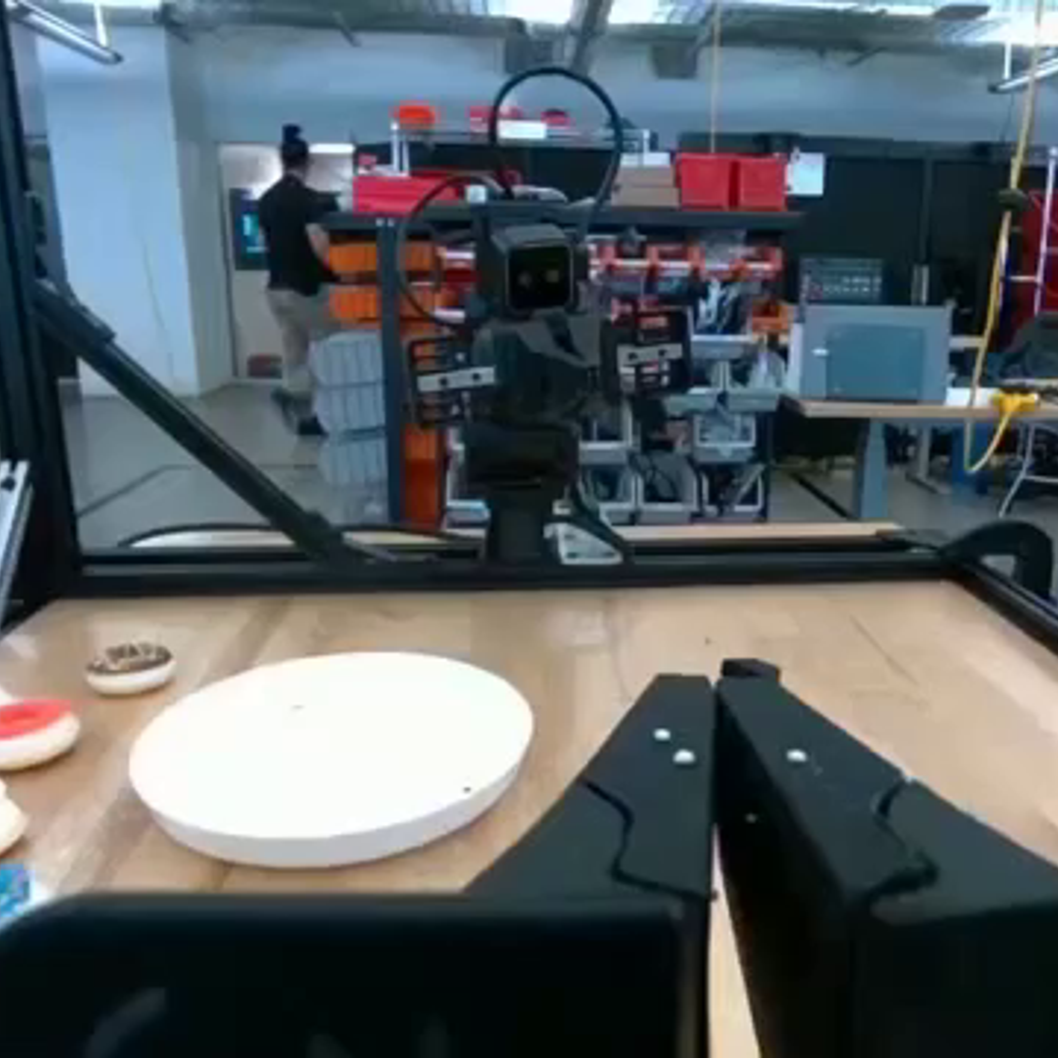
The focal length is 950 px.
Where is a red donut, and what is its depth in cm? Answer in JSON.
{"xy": [19, 718], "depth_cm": 48.8}
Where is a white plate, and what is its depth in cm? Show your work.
Position in the image: (333, 759)
Edge pixels: (130, 759), (521, 759)
Span in pixels = 521 - 130 = 391 px
Physical span ≈ 18.4 cm
Distance = focal length · physical span / span in pixels = 950 · 18.4 / 391 = 44.7 cm
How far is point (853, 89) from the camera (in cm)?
385.6
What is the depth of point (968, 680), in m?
0.59
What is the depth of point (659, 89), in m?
3.94
